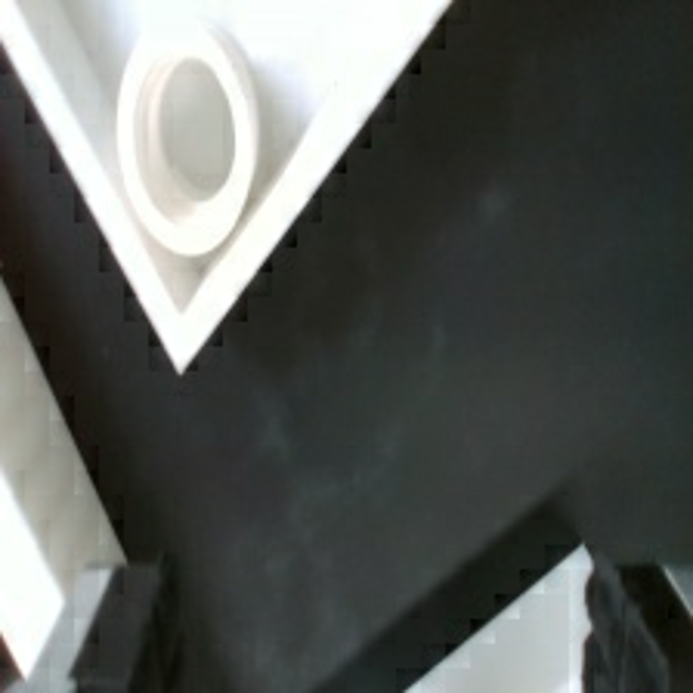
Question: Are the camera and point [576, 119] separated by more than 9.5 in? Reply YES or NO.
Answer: NO

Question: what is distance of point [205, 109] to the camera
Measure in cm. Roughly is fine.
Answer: I'd say 15 cm.

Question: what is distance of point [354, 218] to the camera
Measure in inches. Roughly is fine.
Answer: 6 in, roughly.

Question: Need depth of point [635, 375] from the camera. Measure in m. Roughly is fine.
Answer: 0.18 m or so.

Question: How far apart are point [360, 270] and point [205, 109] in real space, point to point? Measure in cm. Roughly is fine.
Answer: It comes to 6 cm.

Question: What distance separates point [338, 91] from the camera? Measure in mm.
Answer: Maybe 124 mm.

